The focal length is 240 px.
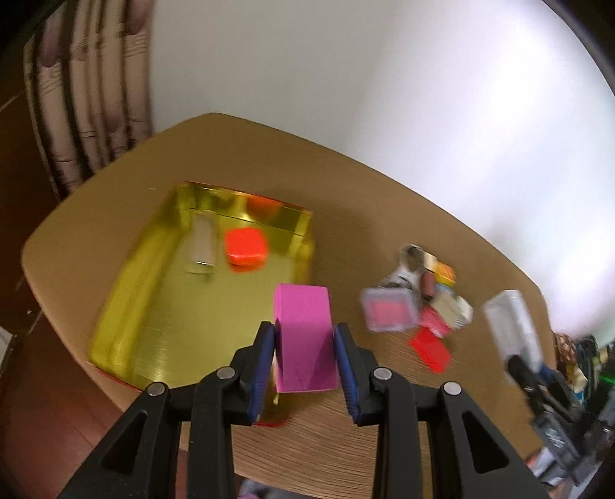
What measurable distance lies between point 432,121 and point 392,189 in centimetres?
20.1

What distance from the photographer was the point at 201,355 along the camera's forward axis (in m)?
0.21

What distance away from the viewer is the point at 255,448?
16.9cm

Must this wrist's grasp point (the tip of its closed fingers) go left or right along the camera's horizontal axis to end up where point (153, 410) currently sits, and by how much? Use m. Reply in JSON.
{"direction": "left", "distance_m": 0.047}

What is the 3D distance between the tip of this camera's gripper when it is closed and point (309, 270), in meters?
0.18

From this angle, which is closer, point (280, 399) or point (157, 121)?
point (280, 399)

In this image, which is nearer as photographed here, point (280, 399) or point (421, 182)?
point (280, 399)

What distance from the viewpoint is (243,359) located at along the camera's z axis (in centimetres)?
8.7

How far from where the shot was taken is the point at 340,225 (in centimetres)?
37.3

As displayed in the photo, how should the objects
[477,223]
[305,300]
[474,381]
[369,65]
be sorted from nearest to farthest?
1. [305,300]
2. [474,381]
3. [369,65]
4. [477,223]

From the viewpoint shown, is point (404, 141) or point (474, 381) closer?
point (474, 381)

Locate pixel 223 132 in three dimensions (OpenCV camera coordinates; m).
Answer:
(-0.178, -0.294, 0.456)

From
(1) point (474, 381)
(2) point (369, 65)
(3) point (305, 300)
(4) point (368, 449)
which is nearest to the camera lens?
(3) point (305, 300)

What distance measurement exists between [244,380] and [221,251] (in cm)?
23.0

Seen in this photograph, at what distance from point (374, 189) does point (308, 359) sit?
0.44 metres

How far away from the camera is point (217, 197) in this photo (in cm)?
28.9

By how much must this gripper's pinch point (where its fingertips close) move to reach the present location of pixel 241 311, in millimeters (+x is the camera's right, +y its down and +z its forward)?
(-65, 20, 119)

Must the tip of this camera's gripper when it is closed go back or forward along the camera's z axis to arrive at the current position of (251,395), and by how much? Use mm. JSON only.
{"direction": "back", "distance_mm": 60}

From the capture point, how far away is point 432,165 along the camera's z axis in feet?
1.59

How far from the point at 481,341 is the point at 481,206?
37.5 centimetres

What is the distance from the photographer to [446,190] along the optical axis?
51.0 centimetres

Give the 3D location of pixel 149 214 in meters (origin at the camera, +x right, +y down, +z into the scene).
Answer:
(-0.231, -0.072, 0.299)

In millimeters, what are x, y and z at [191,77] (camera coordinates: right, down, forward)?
(-347, -583, 510)

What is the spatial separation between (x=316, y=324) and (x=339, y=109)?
546 mm

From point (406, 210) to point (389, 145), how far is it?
0.18 meters

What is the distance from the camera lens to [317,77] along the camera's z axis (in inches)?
17.07

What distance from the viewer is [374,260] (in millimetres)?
349
